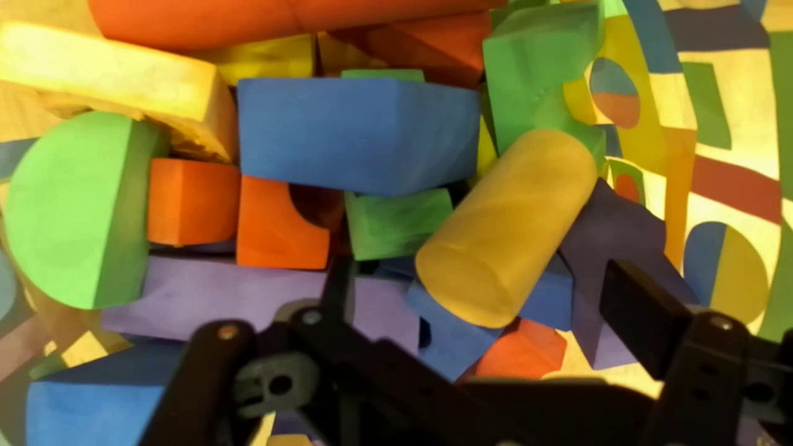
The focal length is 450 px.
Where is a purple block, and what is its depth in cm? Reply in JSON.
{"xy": [199, 290], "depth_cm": 21.0}
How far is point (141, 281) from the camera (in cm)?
20.8
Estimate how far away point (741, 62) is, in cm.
12.9
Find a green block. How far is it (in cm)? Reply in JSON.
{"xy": [78, 192], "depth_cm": 17.8}
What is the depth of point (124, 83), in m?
0.17
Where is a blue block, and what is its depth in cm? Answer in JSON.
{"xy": [375, 137], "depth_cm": 15.7}
